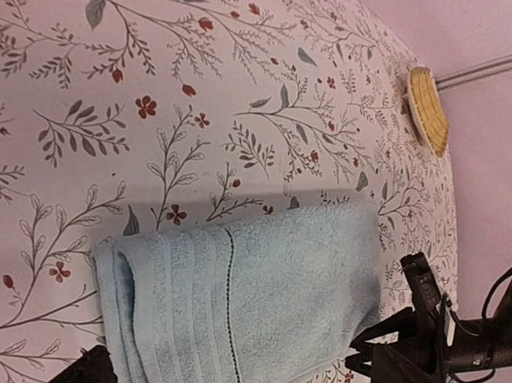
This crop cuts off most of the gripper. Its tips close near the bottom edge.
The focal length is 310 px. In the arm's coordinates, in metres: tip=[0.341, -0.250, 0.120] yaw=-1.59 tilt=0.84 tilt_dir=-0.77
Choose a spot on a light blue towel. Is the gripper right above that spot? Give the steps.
Light blue towel: pixel (222, 314)
Going straight down, the gripper lands at: (141, 314)
Offset right in the picture ≈ 0.059 m
Offset up in the picture ≈ -0.006 m
Picture right, in the arm's axes = (cos(yaw), sin(yaw)) = (cos(-1.59), sin(-1.59)) = (-0.019, -1.000)
Picture up, in the arm's axes = (-sin(yaw), cos(yaw)) = (1.000, -0.019)
Move = offset right * picture right + offset up * picture up = 0.059 * (-0.019, -1.000) + (-0.006) * (1.000, -0.019) = (-0.007, -0.059) m
Target = tip + move = (0.341, -0.250) + (-0.007, -0.059) = (0.334, -0.309) m
Distance to move = sqrt((-0.007)^2 + (-0.059)^2) = 0.059 m
Lined up (within 0.02 m)? 0.059 >= 0.02, so no
